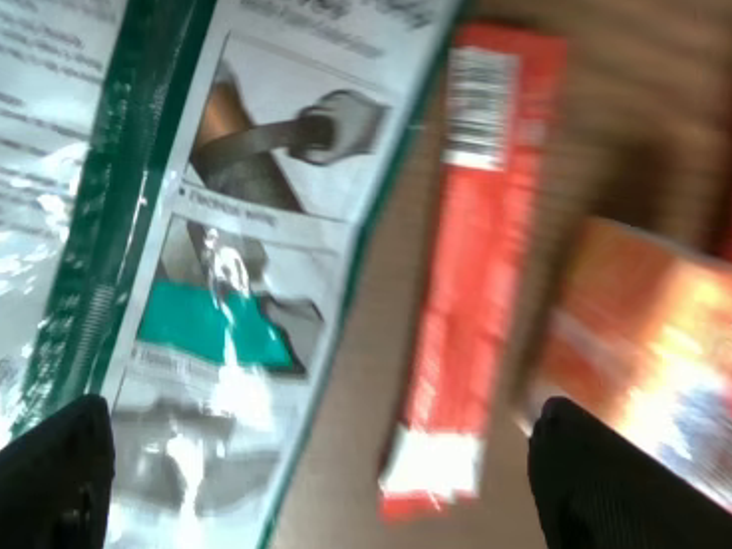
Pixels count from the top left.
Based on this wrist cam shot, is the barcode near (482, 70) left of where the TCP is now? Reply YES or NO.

NO

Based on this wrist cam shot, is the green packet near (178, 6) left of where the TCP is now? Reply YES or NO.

YES

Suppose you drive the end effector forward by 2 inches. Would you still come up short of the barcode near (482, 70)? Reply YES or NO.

YES

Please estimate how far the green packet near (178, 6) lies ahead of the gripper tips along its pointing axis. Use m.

0.090 metres forward.

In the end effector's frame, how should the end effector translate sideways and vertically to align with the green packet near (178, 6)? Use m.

0.033 metres left, then 0.046 metres up.

